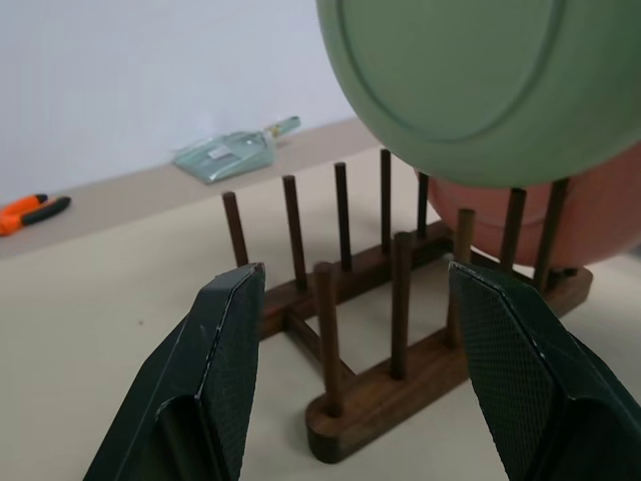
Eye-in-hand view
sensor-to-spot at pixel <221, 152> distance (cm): 56.9
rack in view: yes
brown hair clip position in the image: brown hair clip not found
